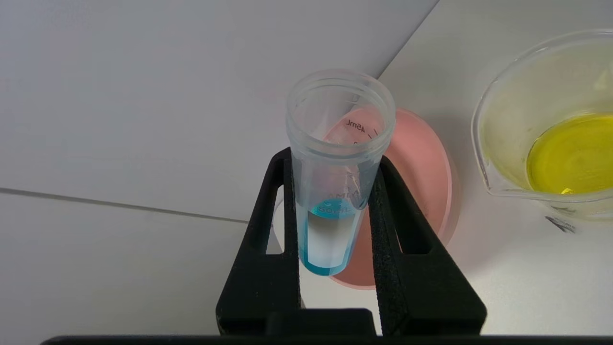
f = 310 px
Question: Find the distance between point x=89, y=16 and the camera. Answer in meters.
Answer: 0.220m.

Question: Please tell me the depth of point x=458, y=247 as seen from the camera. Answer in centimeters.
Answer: 27.1cm.

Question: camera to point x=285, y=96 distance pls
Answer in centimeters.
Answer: 33.3cm.

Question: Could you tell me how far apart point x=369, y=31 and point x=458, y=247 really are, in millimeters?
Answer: 230mm.

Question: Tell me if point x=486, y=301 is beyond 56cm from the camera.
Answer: Nope.

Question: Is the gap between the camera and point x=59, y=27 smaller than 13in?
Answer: Yep.

